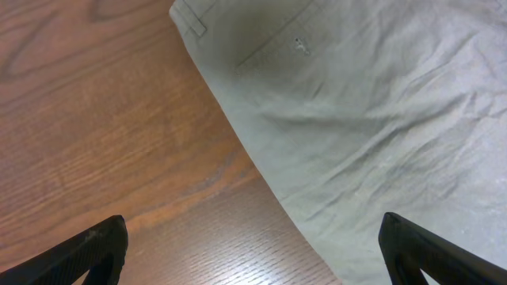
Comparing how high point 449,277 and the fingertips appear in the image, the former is lower.
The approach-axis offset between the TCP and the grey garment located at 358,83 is 0.181 m.
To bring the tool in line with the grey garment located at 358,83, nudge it right.
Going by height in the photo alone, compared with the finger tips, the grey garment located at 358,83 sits higher.
